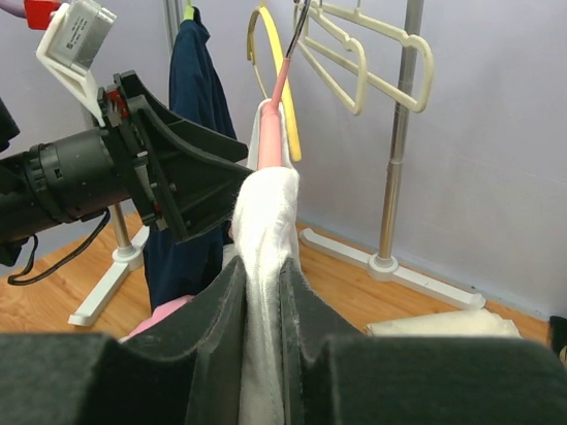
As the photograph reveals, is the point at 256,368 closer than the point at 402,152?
Yes

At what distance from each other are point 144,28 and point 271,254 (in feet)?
3.07

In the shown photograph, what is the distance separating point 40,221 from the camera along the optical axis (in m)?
0.27

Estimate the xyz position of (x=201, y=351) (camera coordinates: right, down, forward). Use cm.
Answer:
(-1.3, 2.3, 6.5)

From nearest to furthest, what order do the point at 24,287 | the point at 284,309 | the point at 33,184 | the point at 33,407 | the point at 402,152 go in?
the point at 33,407, the point at 284,309, the point at 33,184, the point at 402,152, the point at 24,287

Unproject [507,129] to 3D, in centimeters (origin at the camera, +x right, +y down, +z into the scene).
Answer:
(35.3, -13.1, 63.1)

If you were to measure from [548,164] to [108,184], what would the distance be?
632 millimetres

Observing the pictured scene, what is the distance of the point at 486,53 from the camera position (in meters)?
0.60

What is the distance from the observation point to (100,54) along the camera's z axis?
0.84m

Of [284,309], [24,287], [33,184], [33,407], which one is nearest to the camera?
[33,407]

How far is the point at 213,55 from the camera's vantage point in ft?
3.06

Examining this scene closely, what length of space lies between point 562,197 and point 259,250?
661 mm

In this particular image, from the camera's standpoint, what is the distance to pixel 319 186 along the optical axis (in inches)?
35.90

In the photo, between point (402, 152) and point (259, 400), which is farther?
point (402, 152)

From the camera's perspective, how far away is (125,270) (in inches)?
30.29

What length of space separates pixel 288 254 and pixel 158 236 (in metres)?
0.32

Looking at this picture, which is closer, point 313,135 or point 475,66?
point 475,66

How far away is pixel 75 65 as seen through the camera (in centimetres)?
23.8

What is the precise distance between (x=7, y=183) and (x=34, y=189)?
1.5 centimetres

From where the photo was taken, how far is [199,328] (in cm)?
8.2

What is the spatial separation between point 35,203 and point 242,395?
0.728 ft

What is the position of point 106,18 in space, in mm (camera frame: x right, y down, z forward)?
(-106, -117, 240)

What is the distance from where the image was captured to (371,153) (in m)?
0.80
